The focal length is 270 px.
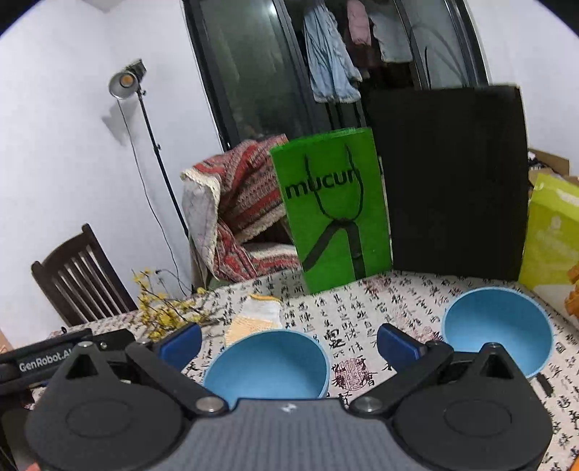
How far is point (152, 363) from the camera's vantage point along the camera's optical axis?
0.073 m

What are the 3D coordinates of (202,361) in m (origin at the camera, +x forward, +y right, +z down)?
(0.416, -0.148, 0.169)

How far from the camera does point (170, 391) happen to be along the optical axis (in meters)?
0.059

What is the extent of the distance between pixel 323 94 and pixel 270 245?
1787 millimetres

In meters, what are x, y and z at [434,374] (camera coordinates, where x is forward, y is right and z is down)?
(0.069, 0.044, 0.035)

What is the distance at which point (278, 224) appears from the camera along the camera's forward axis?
1.172m

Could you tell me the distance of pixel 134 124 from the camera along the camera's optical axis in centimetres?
130.1

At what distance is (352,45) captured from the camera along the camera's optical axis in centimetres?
185.0

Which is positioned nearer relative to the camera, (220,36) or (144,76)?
(144,76)

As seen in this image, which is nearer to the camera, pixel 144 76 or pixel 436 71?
pixel 144 76

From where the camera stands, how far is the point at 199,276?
128.4cm

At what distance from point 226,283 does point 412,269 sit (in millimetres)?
601

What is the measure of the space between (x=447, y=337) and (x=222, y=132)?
1.808 metres

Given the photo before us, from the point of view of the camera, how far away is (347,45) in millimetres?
1871

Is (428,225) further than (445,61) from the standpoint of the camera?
No

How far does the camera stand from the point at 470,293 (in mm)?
289

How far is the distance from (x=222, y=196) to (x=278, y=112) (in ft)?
3.719

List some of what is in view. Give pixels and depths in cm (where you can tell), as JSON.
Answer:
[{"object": "yellow bag", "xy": [552, 232]}, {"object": "green paper bag", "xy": [335, 208], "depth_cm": 43.7}, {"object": "black bag", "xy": [449, 181], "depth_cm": 35.7}]
